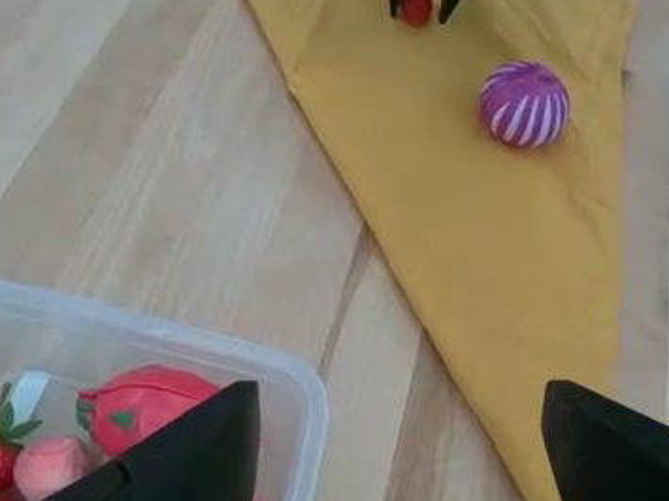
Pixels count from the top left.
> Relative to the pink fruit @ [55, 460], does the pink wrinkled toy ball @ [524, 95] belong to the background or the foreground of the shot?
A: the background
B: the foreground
A: the background
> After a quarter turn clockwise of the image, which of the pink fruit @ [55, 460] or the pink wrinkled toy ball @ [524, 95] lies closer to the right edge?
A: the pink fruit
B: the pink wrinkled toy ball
B: the pink wrinkled toy ball
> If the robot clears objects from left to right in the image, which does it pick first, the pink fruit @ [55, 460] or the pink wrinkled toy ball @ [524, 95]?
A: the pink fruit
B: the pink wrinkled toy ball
A: the pink fruit
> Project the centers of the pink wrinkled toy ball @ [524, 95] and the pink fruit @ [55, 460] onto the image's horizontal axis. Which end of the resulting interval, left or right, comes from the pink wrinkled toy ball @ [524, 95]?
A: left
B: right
B: right
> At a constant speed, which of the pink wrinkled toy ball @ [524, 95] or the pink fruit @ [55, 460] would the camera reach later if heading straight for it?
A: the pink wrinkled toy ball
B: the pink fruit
A: the pink wrinkled toy ball
